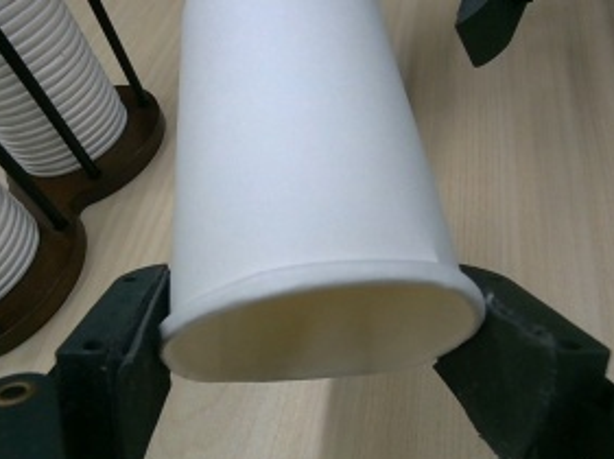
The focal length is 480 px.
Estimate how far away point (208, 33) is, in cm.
9.0
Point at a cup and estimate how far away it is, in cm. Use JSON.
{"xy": [302, 173], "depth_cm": 6.8}
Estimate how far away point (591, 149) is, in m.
0.218
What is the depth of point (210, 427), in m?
0.183
